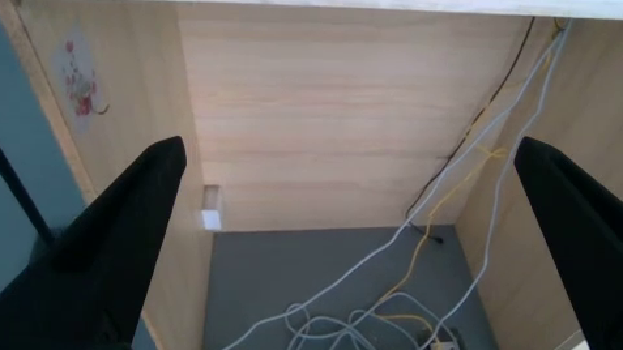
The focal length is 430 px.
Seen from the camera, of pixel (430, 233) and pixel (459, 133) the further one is pixel (430, 233).
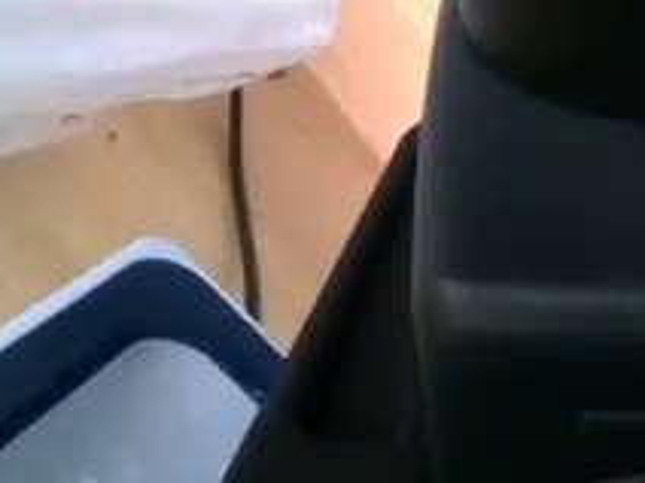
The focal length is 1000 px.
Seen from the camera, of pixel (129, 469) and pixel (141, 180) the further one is pixel (141, 180).
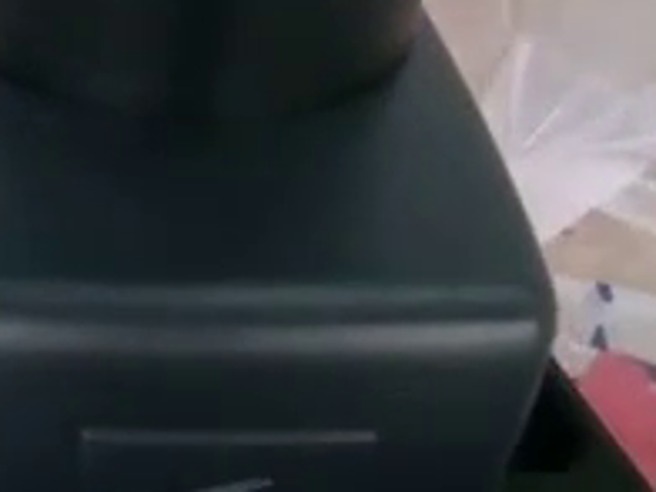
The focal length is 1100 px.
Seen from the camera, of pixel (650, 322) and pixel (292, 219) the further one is pixel (650, 322).
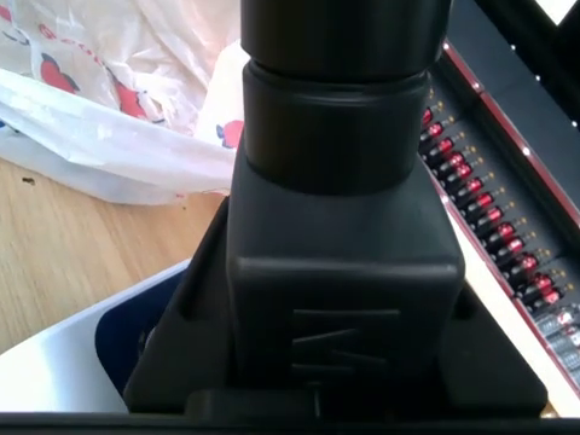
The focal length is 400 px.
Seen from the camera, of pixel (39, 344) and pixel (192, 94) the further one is pixel (192, 94).
